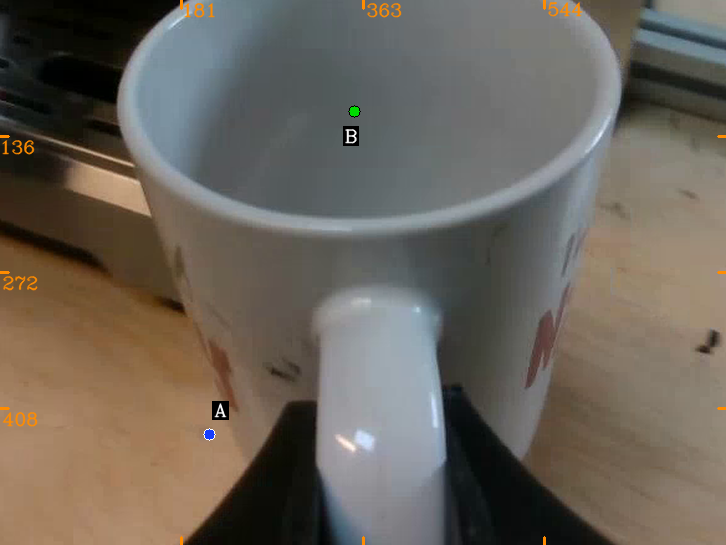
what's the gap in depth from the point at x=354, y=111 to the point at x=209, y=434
10 centimeters
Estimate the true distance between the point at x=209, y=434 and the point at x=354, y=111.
15 centimeters
